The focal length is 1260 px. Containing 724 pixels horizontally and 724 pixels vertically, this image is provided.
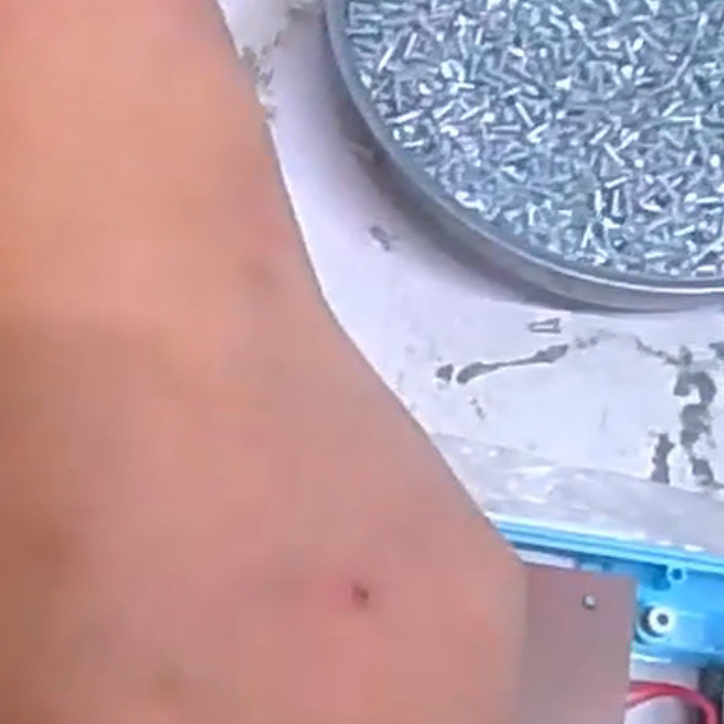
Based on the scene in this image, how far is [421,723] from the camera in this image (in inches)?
5.92

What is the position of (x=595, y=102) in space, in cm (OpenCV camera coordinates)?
(5.1, -5.6, 27.0)

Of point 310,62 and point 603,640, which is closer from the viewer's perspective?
point 603,640

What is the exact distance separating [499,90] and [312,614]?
0.498ft

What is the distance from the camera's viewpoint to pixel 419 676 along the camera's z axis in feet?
0.50

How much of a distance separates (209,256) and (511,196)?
0.350ft

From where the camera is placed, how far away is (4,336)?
161 mm

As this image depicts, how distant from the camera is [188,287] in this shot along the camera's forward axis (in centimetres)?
16.7

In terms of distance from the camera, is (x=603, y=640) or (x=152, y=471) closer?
(x=152, y=471)

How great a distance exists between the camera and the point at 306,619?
0.492ft

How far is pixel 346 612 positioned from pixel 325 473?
0.064ft

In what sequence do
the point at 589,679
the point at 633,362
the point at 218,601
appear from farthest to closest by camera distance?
1. the point at 633,362
2. the point at 589,679
3. the point at 218,601

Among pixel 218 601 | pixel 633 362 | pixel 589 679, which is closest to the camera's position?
pixel 218 601

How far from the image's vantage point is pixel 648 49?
27.4 cm

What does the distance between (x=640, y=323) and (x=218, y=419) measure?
12.8cm

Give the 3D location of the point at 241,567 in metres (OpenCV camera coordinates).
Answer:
(-0.014, 0.024, 0.150)

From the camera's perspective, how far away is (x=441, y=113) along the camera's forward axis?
26.4 cm

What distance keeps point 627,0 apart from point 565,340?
7.8 cm

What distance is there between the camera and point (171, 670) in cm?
14.2

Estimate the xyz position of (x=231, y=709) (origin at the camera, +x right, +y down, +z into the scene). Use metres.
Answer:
(-0.014, 0.039, 0.141)

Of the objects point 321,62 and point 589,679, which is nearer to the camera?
point 589,679

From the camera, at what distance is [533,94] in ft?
0.88

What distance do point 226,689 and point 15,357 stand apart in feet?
0.16
